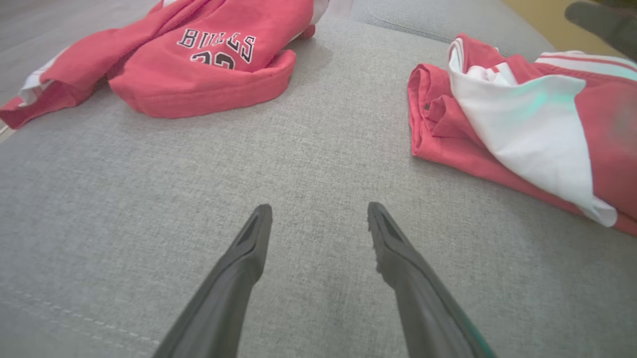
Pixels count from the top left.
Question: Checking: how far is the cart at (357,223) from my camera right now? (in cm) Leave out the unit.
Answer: no cart in view

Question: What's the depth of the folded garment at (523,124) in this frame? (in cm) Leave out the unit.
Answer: 14.9

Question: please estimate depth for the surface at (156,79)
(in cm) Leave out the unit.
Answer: 16.1

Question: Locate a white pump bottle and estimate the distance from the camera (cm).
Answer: no white pump bottle in this image

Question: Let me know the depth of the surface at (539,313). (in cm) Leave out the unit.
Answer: 13.3

